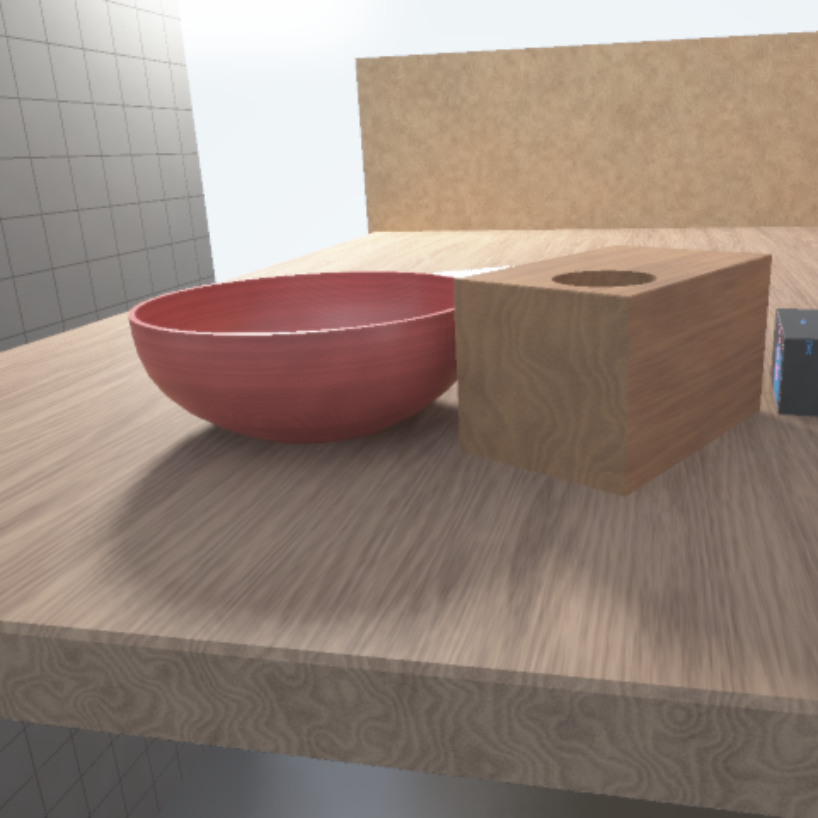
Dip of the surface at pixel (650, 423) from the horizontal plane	90°
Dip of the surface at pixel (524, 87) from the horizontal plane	90°
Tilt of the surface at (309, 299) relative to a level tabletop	82°
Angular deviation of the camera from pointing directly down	72°
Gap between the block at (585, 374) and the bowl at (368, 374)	4 millimetres
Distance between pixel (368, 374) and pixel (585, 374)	73 millimetres
